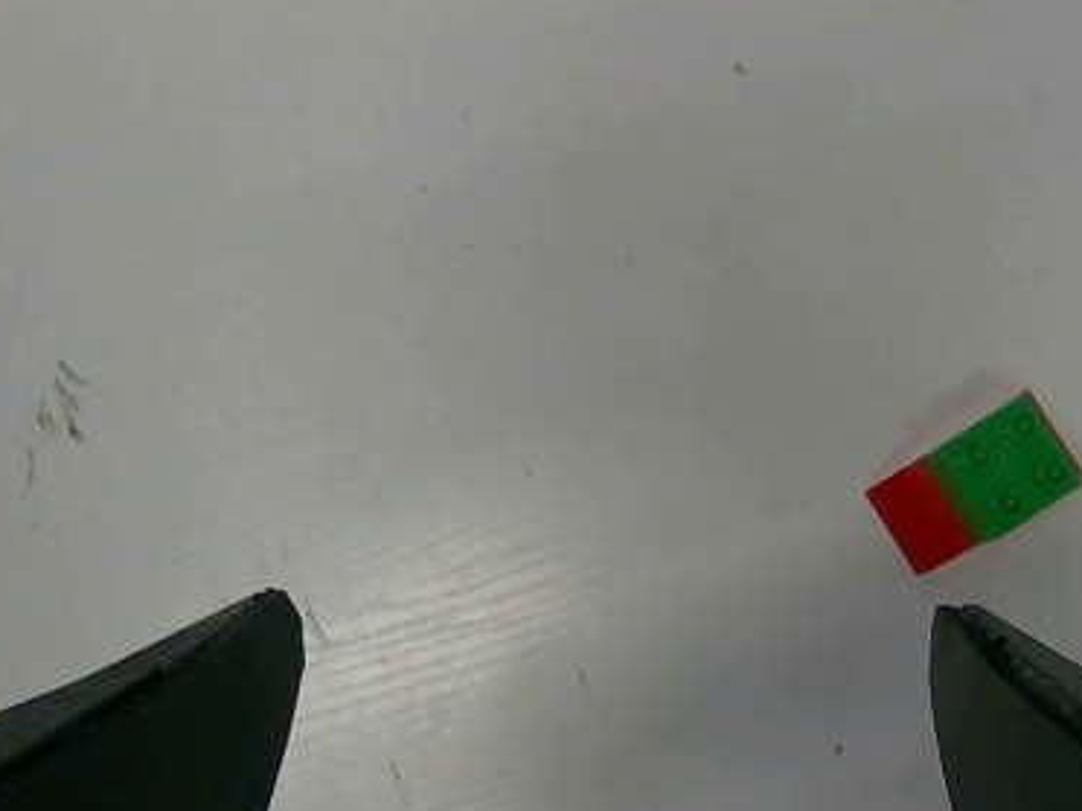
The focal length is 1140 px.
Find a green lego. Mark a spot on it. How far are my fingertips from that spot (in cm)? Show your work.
Where the fingertips would meet: at (610, 619), depth ≈ 14.9 cm
Green lego: at (1004, 469), depth ≈ 32.7 cm
Ahead = object depth - fingertip depth = 32.7 - 14.9 = 17.8 cm
Right of the fingertips ≈ 10.6 cm
Down from the fingertips ≈ -2.2 cm
Distance = √(ahead² + right² + down²) = √(17.8² + 10.6² + (-2.2)²) = 20.8 cm
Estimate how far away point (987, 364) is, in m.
0.369
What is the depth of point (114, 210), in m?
0.367
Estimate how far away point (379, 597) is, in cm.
35.4
